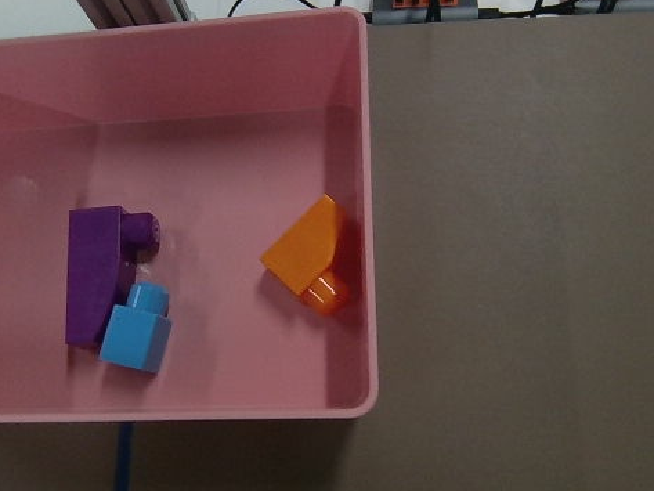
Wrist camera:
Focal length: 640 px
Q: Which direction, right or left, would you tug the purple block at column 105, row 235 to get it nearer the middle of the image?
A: Right
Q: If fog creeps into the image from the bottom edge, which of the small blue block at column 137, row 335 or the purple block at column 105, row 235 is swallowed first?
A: The small blue block
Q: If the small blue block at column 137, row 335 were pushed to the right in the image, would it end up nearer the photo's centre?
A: Yes
